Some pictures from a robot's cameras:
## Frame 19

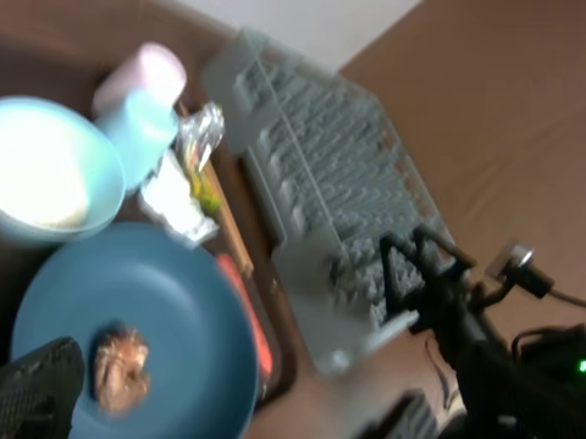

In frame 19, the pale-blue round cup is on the left.
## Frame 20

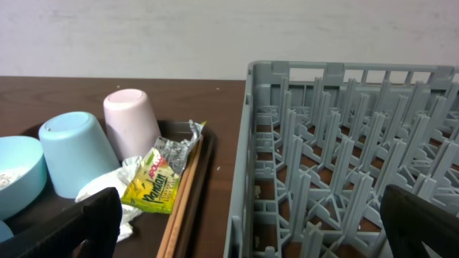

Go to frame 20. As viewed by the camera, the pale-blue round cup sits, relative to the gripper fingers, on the left.
